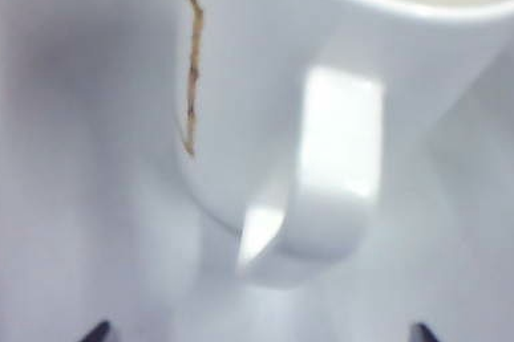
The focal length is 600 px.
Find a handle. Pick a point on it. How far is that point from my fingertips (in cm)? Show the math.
Where the fingertips would meet: pixel (261, 331), depth ≈ 9.5 cm
Handle: pixel (311, 211), depth ≈ 10.7 cm
Ahead = object depth - fingertip depth = 10.7 - 9.5 = 1.2 cm
Right of the fingertips ≈ 0.8 cm
Down from the fingertips ≈ -1.6 cm
Straight-line distance = √(ahead² + right² + down²) = √(1.2² + 0.8² + (-1.6)²) = 2.2 cm
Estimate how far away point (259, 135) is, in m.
0.138
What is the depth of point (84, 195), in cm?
19.0
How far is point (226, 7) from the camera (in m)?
0.116
